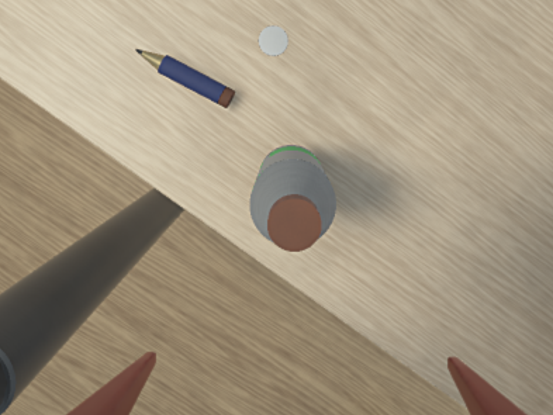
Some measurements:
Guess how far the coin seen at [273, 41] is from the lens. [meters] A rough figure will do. 0.41 metres
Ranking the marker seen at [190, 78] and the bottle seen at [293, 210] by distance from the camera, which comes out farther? The marker
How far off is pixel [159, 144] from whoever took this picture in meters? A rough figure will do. 0.44 metres
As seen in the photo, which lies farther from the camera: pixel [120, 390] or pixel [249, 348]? Pixel [249, 348]
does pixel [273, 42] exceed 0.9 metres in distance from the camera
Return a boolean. False
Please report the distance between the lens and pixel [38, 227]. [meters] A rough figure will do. 1.44 metres
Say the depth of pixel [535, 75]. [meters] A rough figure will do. 0.42 metres
